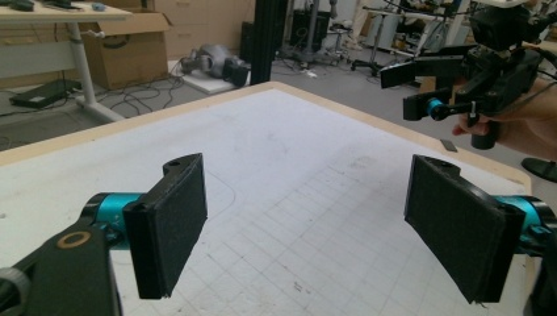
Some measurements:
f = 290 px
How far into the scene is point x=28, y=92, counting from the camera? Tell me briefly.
Maybe 1.86 m.

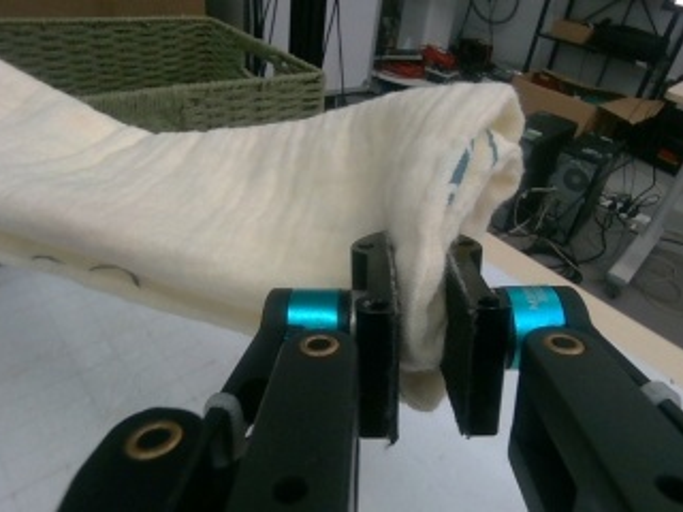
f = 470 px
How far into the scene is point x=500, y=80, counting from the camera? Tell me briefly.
Maybe 3.04 m.

